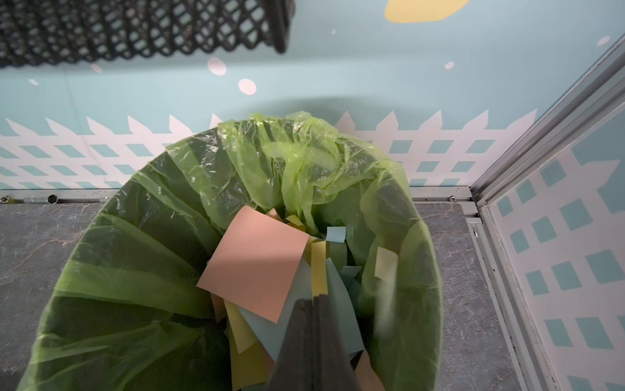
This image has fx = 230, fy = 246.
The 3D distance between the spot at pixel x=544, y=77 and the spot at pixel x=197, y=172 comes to 0.379 m.
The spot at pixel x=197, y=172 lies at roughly 0.196 m from the camera.
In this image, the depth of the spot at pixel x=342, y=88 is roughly 0.269 m.
